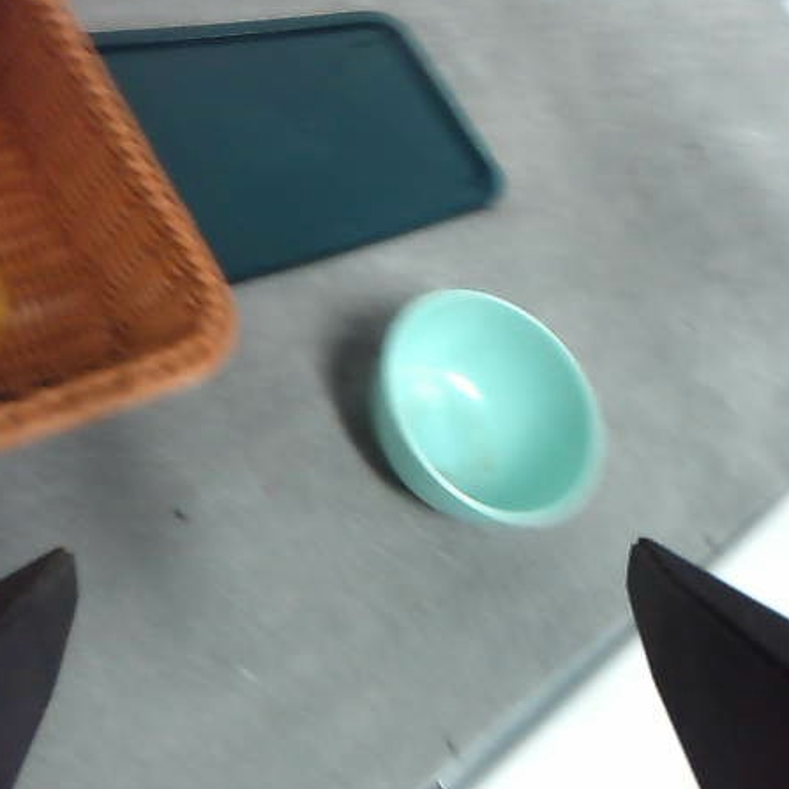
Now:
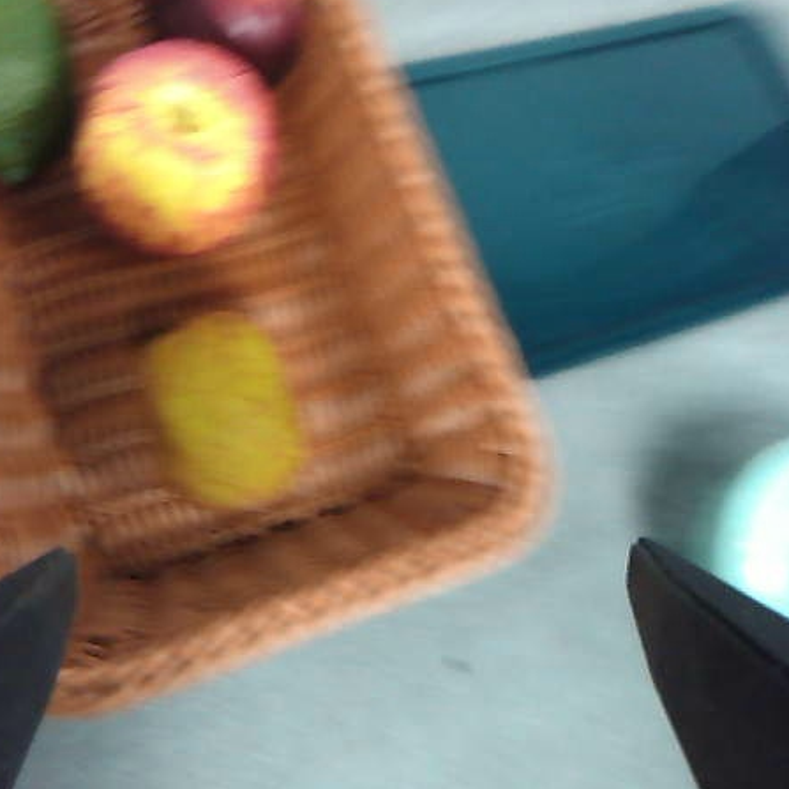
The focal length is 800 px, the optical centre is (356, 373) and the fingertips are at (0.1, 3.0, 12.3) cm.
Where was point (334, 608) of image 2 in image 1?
[37, 418]
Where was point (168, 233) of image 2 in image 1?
out of view
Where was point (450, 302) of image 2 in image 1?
[134, 183]
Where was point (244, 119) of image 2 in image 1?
out of view
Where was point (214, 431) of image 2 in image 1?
out of view
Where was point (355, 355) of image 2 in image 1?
[61, 258]
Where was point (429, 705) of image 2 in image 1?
[157, 549]
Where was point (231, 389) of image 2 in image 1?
out of view
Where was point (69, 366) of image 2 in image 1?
out of view
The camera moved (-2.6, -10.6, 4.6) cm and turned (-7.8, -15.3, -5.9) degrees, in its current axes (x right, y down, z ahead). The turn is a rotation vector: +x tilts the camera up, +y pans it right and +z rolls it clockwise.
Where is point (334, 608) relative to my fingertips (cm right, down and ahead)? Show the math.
Match in image 1: (37, 418)
Lens distortion: small
Corrected for the turn = (37, 418) rotated by (7.8, 15.3, 5.9) degrees = (268, 289)
Disparity in y = 289 - 608 = -319 px
Pixels from centre = 289 - 373 = -84 px
Depth = (focal length * move down - pixels from centre * move ahead) / disparity = (800 * (-10.6) - (-84) * 4.6) / (-319) = (-8480 - (-386.4)) / (-319) = -8093.6 / (-319) = 25.4 cm
Right of the camera = (x - centre x) * depth / focal length = (334 - 356) * 25.4 / 800 = -0.7 cm
Down from the camera = (y - centre y) * depth / focal length = (608 - 373) * 25.4 / 800 = 7.5 cm
From the fingertips = (right, down, depth) - fingertips = (-0.7, 7.5, 25.4) - (0.1, 3.0, 12.3) = (-0.8, 4.5, 13.1) cm
Is that point where the fingertips would close? no
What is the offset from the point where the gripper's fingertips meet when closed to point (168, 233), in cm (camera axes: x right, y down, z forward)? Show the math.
Match in image 1: out of view, so can't triangulate
Estimated depth ~ 28.6 cm
Right of the camera = (x - centre x) * depth / focal length = (168 - 356) * 28.6 / 800 = -6.7 cm
Down from the camera = (y - centre y) * depth / focal length = (233 - 373) * 28.6 / 800 = -5.0 cm
From the fingertips = (right, down, depth) - fingertips = (-6.7, -5.0, 28.6) - (0.1, 3.0, 12.3) = (-6.8, -8.0, 16.3) cm
Is that point where the fingertips would close? no
